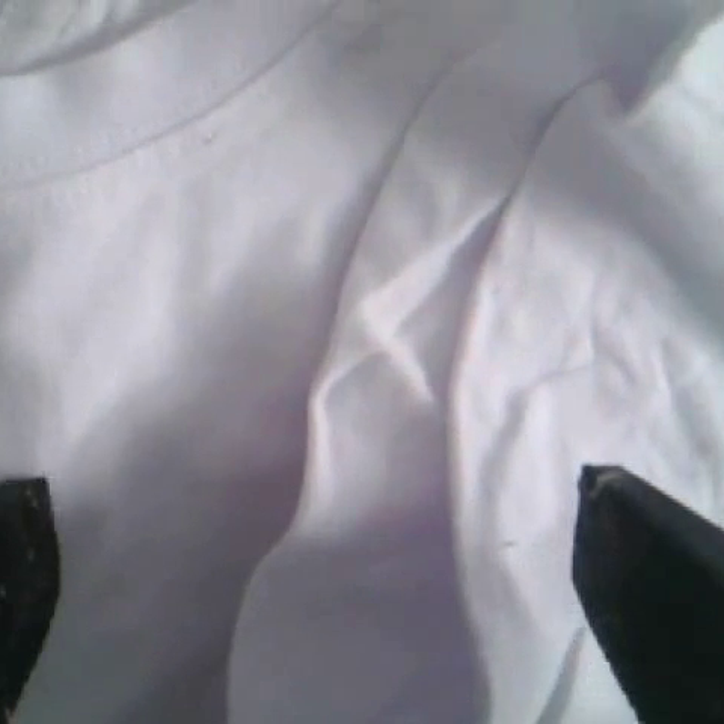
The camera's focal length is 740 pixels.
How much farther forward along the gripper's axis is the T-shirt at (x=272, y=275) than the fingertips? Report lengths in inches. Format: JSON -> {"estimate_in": 1.3}
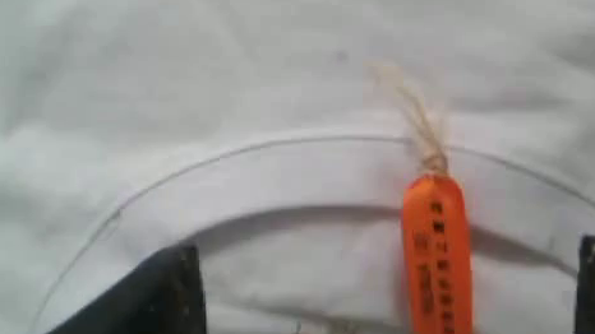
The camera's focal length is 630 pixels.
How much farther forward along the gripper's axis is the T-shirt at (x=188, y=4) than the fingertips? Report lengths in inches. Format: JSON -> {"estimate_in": 2.8}
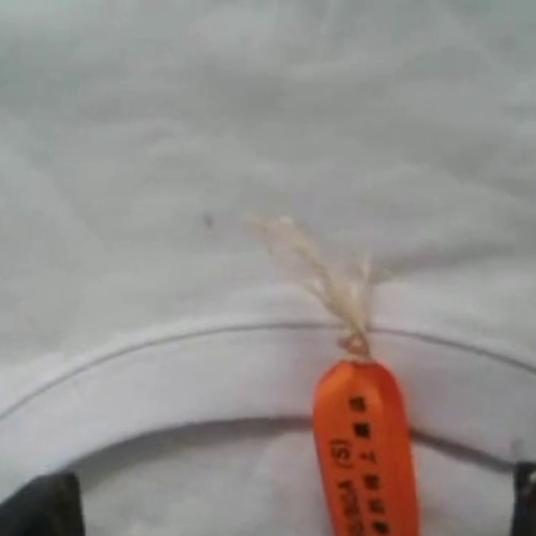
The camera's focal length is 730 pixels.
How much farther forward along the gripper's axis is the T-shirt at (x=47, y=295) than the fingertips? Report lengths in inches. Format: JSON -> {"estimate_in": 2.0}
